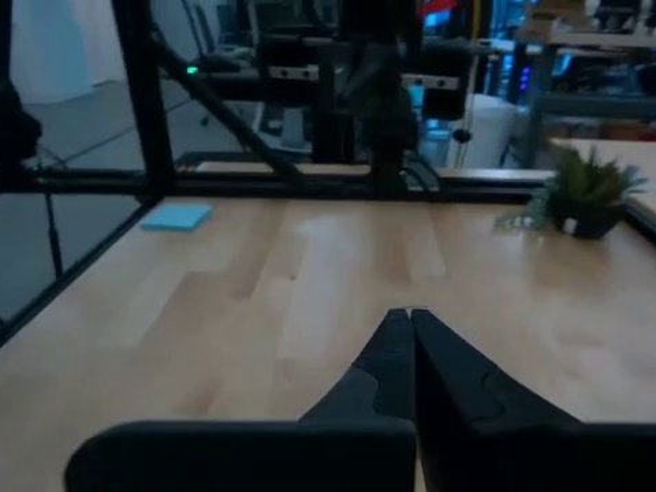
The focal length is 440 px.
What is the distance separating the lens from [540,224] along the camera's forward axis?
24.41 inches

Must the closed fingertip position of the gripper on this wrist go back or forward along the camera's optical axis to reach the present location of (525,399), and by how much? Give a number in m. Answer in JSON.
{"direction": "back", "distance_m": 0.046}

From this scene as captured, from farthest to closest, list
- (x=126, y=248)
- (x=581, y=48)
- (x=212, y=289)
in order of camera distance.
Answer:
(x=581, y=48) → (x=126, y=248) → (x=212, y=289)

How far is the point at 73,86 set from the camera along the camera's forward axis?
488.4 centimetres

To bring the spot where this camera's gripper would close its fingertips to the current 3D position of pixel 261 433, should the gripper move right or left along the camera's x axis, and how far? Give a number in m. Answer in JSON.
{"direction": "left", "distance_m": 0.025}

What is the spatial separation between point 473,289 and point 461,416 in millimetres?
448

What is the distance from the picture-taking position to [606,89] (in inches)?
90.92

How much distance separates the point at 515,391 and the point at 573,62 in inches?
107.94

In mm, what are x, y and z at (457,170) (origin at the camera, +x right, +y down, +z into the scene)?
(240, -140, 807)

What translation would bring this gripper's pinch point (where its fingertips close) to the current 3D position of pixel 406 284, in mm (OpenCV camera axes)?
(69, 25, 388)

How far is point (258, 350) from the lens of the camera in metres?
0.404

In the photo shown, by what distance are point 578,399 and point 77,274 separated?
0.525 m

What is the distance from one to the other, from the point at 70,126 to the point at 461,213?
439.9cm

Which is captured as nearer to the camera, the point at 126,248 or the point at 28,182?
the point at 126,248

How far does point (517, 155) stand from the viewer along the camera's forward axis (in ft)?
7.896

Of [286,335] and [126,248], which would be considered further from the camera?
[126,248]

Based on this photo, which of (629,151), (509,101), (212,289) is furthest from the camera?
(509,101)

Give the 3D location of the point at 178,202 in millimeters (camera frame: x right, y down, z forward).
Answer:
(-229, -66, 710)

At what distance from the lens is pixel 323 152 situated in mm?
1138

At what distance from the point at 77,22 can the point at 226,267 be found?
5.409 metres

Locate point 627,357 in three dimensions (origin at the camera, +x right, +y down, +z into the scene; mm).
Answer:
(271, 101, 378)

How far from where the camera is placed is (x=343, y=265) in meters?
0.536

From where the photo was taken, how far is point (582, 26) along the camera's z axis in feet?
6.638

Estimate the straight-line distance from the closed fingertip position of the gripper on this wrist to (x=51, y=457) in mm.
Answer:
317

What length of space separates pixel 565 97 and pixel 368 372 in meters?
2.552

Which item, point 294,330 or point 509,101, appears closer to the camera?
point 294,330

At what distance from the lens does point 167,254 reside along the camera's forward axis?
56.6cm
